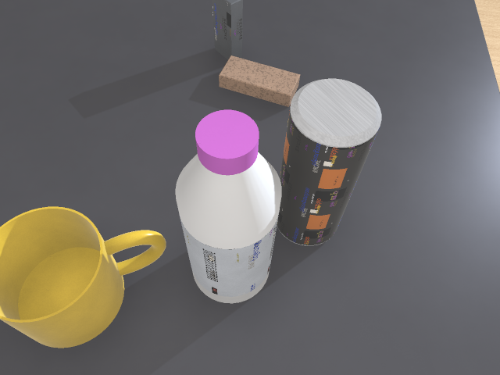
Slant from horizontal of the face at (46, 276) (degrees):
0 degrees
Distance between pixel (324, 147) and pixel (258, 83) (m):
0.202 m
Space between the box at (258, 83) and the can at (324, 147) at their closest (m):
0.100 m
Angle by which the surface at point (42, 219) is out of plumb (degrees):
0 degrees
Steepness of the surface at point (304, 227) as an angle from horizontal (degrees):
90 degrees
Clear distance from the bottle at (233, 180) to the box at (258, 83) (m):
0.146 m
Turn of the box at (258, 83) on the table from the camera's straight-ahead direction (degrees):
71 degrees
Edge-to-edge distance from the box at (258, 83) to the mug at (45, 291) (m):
0.189 m
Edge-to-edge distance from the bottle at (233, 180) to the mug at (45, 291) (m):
0.016 m
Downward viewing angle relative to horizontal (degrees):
57 degrees
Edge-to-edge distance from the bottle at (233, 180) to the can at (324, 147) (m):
0.018 m
